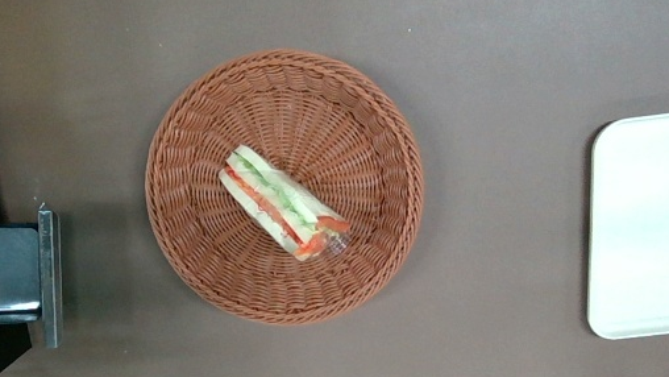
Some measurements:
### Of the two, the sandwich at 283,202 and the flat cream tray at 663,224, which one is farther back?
the flat cream tray

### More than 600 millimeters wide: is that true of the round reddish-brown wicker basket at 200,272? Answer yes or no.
no

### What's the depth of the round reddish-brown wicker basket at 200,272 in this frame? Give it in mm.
581 millimeters

